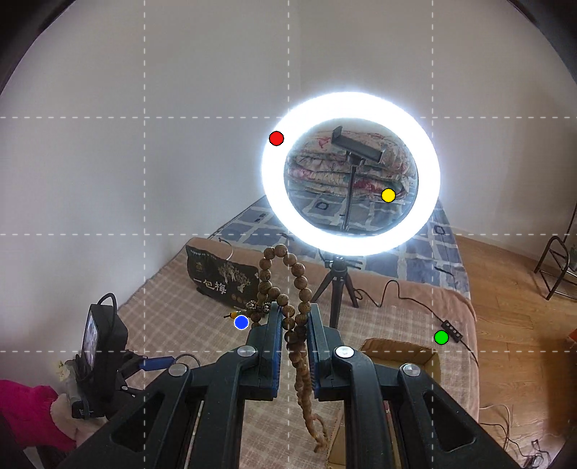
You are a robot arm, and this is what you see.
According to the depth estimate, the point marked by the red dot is 26 centimetres from the camera.
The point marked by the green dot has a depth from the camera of 42 centimetres.
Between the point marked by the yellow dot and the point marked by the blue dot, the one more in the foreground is the point marked by the blue dot.
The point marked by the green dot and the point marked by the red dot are 55 centimetres apart.
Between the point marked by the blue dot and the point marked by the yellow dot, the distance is 95 centimetres.
